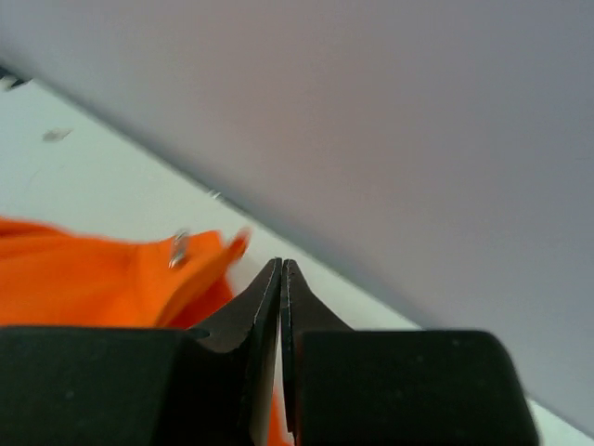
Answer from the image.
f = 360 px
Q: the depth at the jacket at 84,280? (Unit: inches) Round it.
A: 12 inches.
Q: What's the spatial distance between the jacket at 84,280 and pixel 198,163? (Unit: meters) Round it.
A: 0.17 meters.
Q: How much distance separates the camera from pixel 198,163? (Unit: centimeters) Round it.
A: 41 centimeters.
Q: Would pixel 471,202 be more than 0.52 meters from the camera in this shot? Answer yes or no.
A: No.
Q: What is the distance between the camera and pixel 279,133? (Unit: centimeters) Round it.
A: 29 centimeters.
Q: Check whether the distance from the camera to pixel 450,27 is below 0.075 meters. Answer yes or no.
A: No.
